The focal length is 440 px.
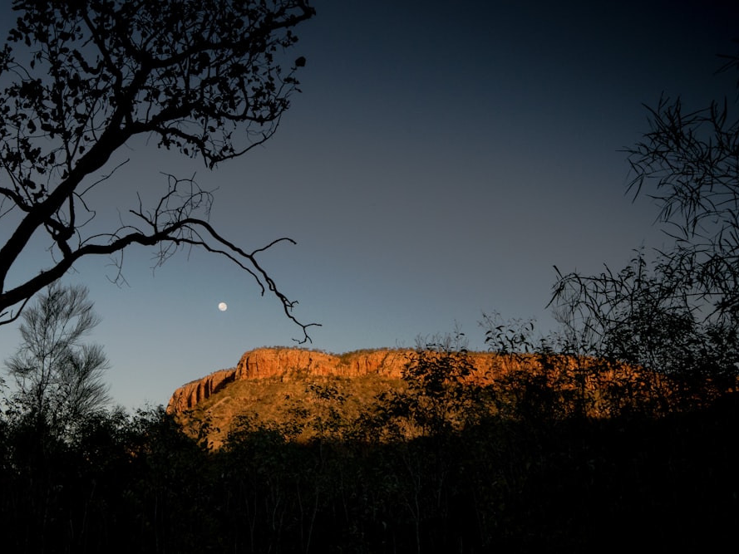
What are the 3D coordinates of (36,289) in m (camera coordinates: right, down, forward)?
(-2.75, 0.10, 3.58)

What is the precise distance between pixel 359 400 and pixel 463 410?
179 ft

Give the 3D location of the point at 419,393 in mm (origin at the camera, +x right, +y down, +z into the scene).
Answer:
(2561, 5995, 22830)

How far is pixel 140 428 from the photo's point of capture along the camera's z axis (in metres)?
22.6

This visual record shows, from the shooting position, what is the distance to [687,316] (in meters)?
10.9

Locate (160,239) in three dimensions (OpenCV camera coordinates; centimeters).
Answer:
(-210, -37, 439)

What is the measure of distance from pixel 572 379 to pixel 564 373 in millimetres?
945

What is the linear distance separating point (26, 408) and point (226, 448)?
16.1 m

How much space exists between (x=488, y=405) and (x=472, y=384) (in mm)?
1492

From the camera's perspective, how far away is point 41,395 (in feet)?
90.6

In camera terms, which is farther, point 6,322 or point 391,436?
point 391,436

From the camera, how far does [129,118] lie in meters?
4.12

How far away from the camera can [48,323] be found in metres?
28.9

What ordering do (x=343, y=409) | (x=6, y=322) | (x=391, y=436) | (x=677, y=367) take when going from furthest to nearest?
1. (x=343, y=409)
2. (x=391, y=436)
3. (x=677, y=367)
4. (x=6, y=322)

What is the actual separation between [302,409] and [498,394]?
75.5ft

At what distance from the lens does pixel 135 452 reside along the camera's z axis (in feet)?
91.5

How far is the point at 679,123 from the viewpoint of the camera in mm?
5125

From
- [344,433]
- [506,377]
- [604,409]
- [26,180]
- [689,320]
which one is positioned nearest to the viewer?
[26,180]

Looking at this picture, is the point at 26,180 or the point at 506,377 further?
the point at 506,377

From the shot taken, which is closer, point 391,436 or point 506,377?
point 506,377

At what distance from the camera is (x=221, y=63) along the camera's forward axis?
4885mm

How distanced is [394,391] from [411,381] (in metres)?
2.08

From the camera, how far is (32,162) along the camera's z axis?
480cm
